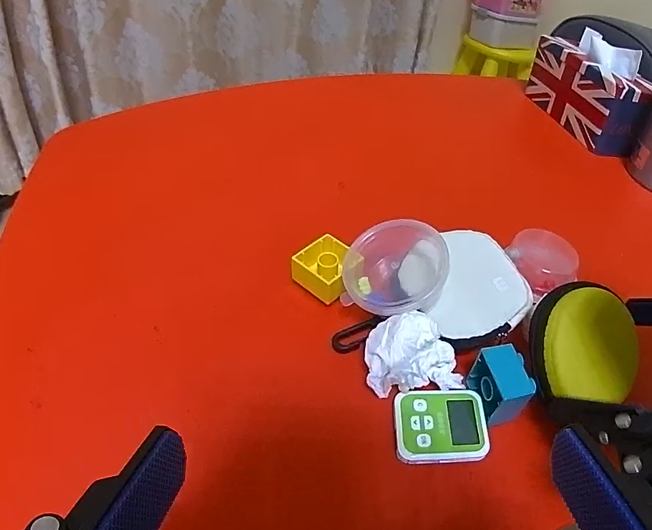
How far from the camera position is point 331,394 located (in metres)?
0.23

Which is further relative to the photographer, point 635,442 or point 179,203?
point 179,203

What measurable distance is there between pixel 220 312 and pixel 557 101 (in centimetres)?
48.4

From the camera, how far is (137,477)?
0.08 metres

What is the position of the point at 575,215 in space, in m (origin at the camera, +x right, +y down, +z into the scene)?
(0.223, -0.049, 0.350)

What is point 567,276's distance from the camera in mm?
264

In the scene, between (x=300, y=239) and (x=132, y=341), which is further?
(x=300, y=239)

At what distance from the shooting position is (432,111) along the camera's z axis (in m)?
0.47

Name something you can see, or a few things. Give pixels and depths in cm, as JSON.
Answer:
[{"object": "crumpled white tissue", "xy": [408, 355], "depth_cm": 21.4}, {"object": "blue block", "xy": [501, 384], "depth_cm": 19.7}, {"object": "red bench", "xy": [136, 282], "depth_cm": 28.0}, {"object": "green timer", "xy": [441, 427], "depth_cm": 20.4}]

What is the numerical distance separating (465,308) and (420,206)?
0.404ft

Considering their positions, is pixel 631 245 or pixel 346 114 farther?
pixel 346 114

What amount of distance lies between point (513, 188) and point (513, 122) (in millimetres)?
156

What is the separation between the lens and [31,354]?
0.773 feet

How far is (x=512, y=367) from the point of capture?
0.666ft

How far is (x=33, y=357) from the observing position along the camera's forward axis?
23.4cm

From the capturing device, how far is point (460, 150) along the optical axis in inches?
16.28

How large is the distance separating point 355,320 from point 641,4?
1513mm

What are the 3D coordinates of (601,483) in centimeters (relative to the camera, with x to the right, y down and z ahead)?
(5.8, 4.5, 7.1)
